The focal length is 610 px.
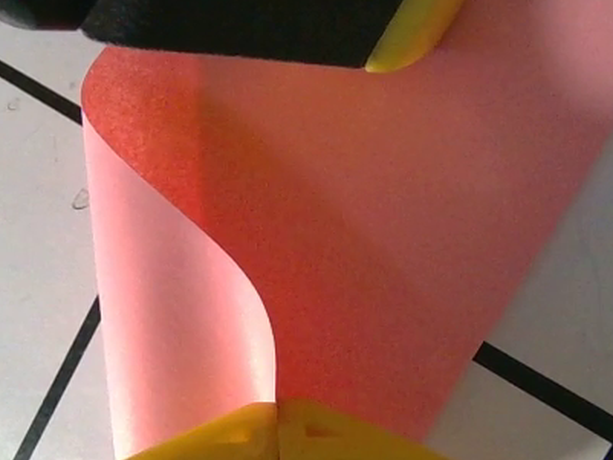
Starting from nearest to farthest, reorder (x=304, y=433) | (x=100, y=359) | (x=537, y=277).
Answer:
(x=304, y=433) → (x=537, y=277) → (x=100, y=359)

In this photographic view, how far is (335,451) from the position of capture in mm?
74

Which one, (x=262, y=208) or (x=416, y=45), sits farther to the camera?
(x=262, y=208)

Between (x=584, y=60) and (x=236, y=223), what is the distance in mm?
71

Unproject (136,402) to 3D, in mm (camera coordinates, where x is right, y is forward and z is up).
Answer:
(-36, 126, -37)

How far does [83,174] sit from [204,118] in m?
0.036

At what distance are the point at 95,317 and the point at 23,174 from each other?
0.139ft

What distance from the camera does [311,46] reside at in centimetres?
7.7

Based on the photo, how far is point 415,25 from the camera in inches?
3.34

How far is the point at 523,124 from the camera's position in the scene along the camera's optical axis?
0.109 meters

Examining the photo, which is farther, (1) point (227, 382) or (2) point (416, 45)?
(1) point (227, 382)

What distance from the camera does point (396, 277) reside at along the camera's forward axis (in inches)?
4.46

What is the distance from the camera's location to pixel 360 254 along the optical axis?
0.116 metres

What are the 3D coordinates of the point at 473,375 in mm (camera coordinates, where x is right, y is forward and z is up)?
(29, 109, -25)

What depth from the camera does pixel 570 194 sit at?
4.18 inches

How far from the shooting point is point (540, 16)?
0.110 meters

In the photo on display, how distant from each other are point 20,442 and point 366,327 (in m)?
0.088

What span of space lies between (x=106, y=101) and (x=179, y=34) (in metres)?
0.073

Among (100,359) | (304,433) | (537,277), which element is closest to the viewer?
(304,433)

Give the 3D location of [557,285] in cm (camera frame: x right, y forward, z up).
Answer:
(4.2, 10.6, -0.9)

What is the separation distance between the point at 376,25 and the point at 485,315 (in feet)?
0.181

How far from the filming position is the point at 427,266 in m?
0.112

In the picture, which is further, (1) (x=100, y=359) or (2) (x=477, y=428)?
(1) (x=100, y=359)
